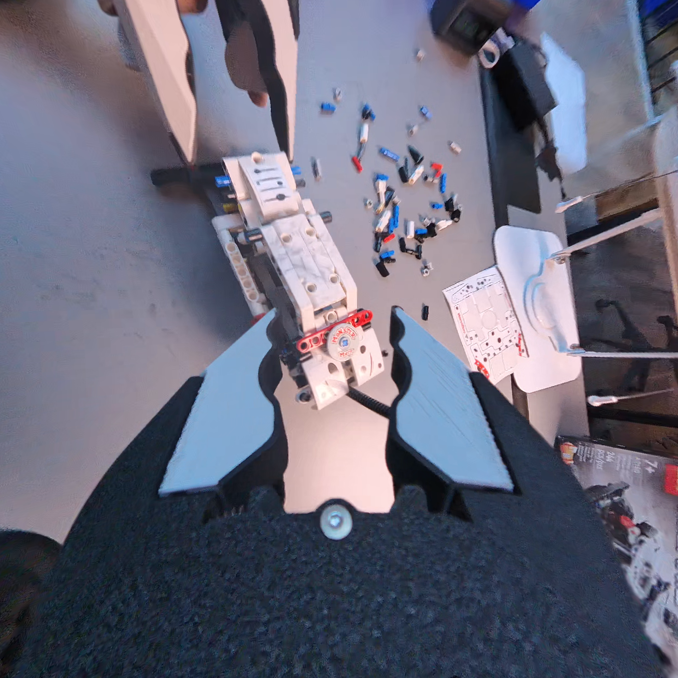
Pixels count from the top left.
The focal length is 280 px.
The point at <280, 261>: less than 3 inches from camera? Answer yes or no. No.
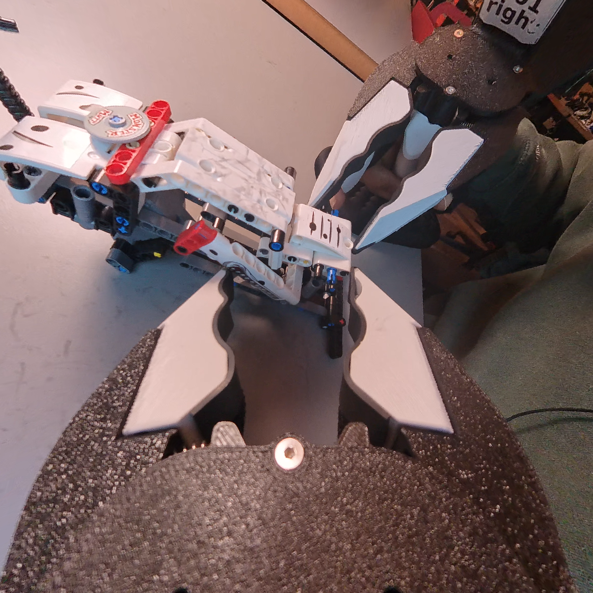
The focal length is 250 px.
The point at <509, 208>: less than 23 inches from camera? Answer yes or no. Yes.
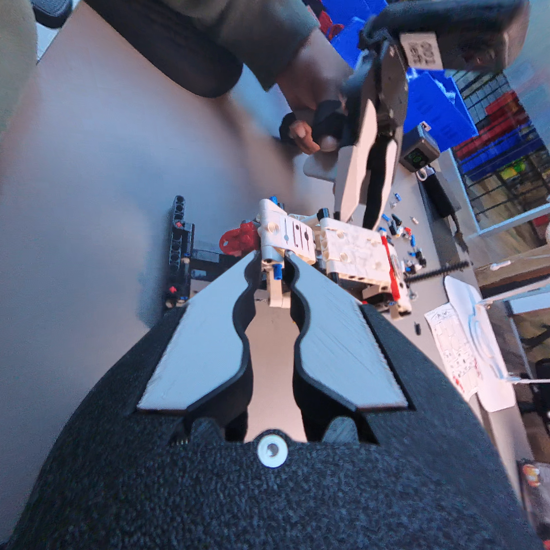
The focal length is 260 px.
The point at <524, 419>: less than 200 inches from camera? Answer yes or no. Yes.
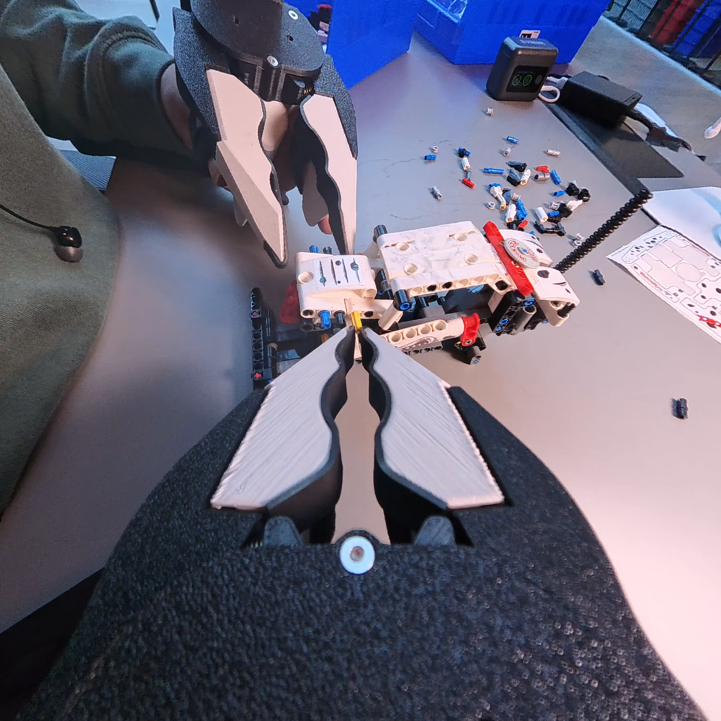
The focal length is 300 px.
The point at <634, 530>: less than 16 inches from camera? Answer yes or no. Yes.
